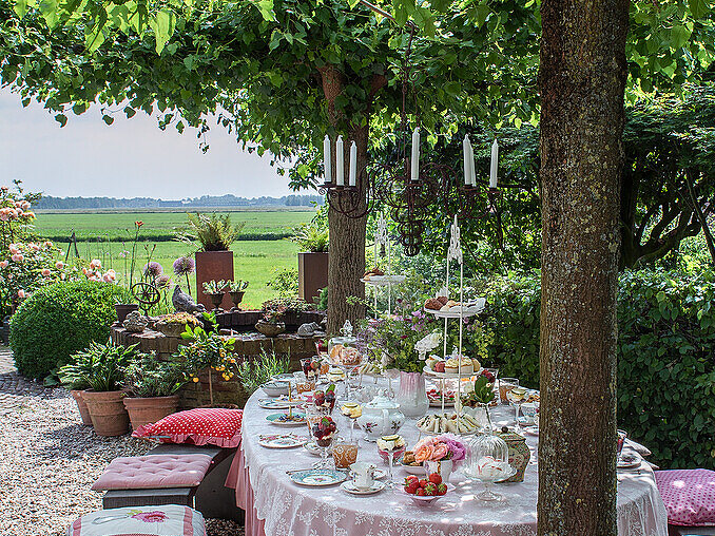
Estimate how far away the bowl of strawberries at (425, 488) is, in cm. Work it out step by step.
Opposite edges: (403, 488), (448, 488)
True span ≈ 16.4 cm
Span in pixels = 448 − 403 = 45 px
Focal length ≈ 770 px
Depth = focal length × true span ÷ span in pixels = 770 × 16.4 ÷ 45 = 280.6 cm
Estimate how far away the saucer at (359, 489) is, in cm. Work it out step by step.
Opposite edges: (340, 486), (385, 487)
True span ≈ 16.6 cm
Span in pixels = √((385 − 340)² + (487 − 486)²) = 45 px
Depth = focal length × true span ÷ span in pixels = 770 × 16.6 ÷ 45 = 284.0 cm
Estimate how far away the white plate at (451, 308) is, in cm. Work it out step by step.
Opposite edges: (424, 309), (484, 308)
True span ≈ 25.5 cm
Span in pixels = √((484 − 424)² + (309 − 308)²) = 60 px
Depth = focal length × true span ÷ span in pixels = 770 × 25.5 ÷ 60 = 327.2 cm
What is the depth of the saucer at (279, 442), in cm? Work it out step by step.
Opposite edges: (258, 440), (306, 441)
True span ≈ 22.3 cm
Span in pixels = √((306 − 258)² + (441 − 440)²) = 48 px
Depth = focal length × true span ÷ span in pixels = 770 × 22.3 ÷ 48 = 357.7 cm
